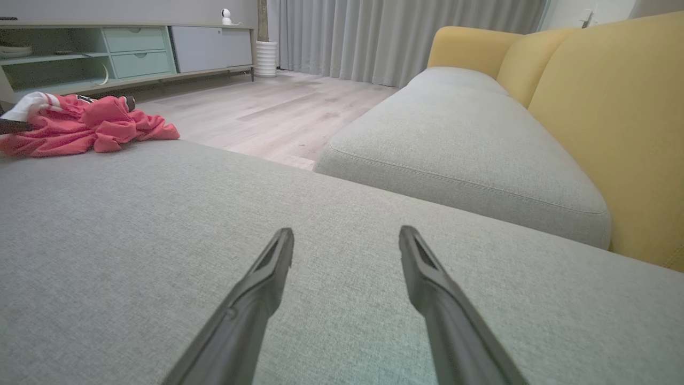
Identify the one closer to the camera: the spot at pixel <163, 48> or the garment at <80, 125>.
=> The garment at <80, 125>.
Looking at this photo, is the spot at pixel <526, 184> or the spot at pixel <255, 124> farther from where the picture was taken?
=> The spot at pixel <255, 124>.
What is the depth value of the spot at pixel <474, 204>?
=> 45.6 cm.
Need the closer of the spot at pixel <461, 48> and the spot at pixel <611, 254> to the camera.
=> The spot at pixel <611, 254>.
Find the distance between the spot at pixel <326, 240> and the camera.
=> 21.8 cm.
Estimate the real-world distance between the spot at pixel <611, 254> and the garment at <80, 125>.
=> 68.7 cm.
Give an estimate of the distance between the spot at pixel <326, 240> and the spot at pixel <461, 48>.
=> 272.1 cm.
